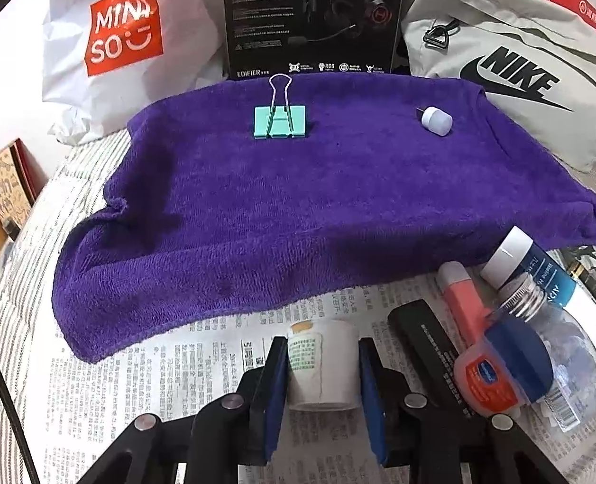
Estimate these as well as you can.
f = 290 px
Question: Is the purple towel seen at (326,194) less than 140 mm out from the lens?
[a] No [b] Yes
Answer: a

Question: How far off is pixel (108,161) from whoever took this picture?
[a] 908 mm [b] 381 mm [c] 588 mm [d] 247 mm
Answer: d

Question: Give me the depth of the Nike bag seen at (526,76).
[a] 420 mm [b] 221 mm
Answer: b

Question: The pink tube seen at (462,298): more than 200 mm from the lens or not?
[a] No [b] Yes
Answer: a

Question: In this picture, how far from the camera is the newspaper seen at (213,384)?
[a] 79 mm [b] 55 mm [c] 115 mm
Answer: c

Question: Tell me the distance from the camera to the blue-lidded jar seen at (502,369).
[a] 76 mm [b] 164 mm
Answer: a

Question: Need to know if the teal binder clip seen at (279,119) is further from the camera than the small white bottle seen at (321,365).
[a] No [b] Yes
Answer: b

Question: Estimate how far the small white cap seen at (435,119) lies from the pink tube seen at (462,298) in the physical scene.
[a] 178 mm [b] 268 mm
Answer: a

